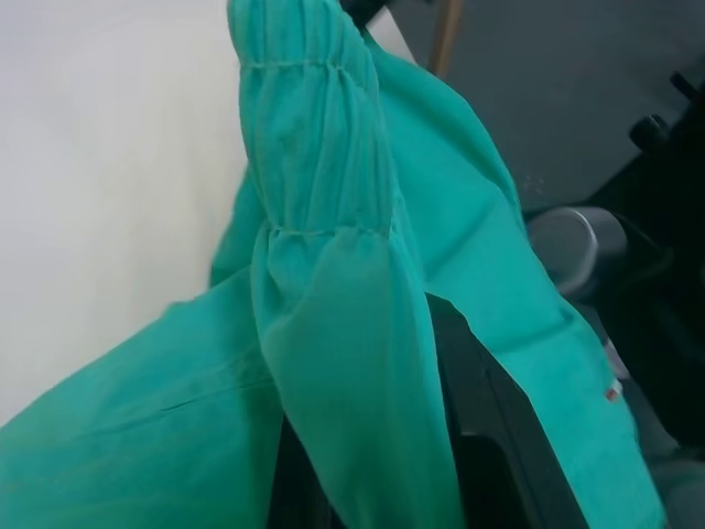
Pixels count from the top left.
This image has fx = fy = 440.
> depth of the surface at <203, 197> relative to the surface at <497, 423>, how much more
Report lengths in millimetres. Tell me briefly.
Depth difference is 193 millimeters.
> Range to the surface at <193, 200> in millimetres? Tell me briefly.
Roughly 254 millimeters.
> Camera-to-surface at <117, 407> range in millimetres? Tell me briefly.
It's roughly 101 millimeters from the lens.
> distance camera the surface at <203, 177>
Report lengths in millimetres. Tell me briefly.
Estimated at 264 millimeters.
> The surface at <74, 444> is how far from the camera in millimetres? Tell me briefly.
That's 99 millimeters.
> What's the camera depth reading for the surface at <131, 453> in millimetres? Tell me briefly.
Depth: 95 millimeters.
